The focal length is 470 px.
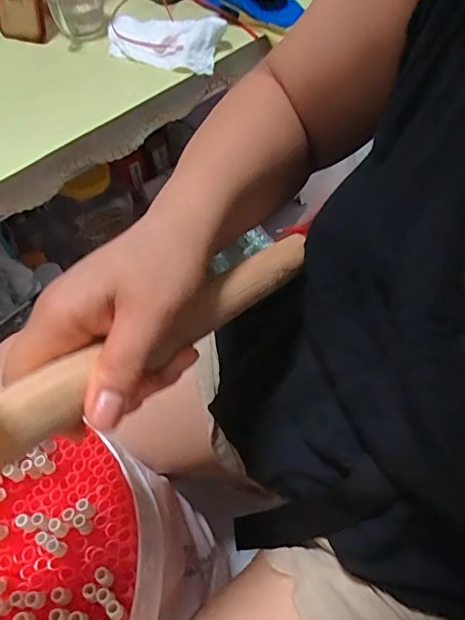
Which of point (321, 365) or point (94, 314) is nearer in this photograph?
point (94, 314)

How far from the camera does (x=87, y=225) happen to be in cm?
82.2

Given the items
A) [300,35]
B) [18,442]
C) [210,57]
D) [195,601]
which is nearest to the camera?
[18,442]

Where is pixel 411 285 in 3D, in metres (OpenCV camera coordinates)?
(0.095, -0.013, 0.252)

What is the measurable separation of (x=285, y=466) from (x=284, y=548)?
8.9 cm

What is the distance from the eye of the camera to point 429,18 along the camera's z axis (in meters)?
0.240

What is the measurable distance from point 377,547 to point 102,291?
9.96 inches

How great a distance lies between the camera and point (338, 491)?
1.072 feet

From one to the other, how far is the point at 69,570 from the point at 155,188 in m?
0.826

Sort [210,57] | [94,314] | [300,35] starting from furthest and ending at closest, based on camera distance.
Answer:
[210,57] → [300,35] → [94,314]

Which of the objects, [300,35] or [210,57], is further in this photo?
[210,57]

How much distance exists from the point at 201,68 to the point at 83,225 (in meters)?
0.329

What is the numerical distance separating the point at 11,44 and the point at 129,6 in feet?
0.623

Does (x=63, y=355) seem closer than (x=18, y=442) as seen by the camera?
No

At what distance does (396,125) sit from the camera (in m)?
0.274

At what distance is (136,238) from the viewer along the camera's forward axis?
23.8cm

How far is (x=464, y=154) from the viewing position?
226 millimetres

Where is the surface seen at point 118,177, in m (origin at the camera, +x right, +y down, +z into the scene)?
(-0.220, -0.254, 0.911)

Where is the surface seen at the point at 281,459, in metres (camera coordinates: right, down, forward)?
(0.037, 0.113, 0.359)

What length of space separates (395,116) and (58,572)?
0.342 m

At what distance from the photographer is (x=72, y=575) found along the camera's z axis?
0.967 ft

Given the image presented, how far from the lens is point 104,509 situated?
30.2cm

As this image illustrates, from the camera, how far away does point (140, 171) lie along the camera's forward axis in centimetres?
94.8
